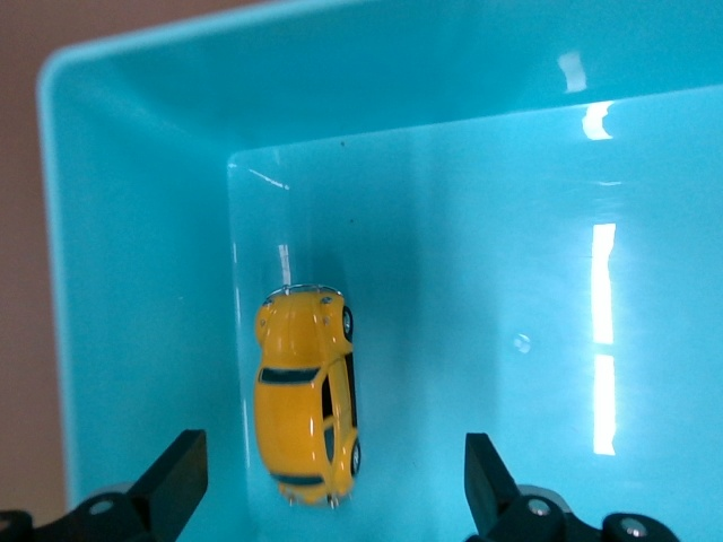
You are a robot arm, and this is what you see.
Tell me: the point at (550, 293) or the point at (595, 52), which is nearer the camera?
the point at (595, 52)

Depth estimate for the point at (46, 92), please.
5.9 inches

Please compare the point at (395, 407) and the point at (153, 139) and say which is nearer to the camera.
the point at (153, 139)

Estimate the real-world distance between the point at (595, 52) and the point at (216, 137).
6.6 inches

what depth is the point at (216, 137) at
8.5 inches

